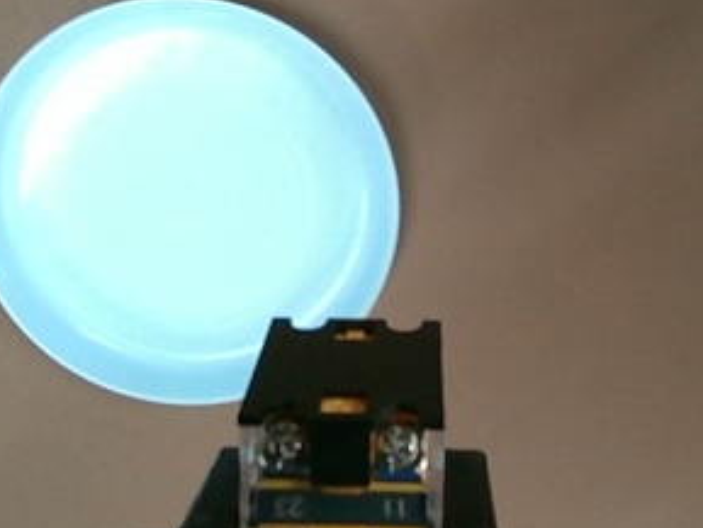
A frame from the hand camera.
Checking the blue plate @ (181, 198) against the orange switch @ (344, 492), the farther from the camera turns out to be the blue plate.
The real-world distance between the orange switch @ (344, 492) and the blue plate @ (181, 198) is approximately 312 millimeters.
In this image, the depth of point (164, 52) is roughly 399 millimeters.
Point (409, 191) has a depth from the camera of 429 millimeters.
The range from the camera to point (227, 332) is 445 millimeters.
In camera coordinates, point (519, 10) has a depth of 402 millimeters.
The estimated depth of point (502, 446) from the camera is 475 millimeters.
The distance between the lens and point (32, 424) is 465 millimeters.
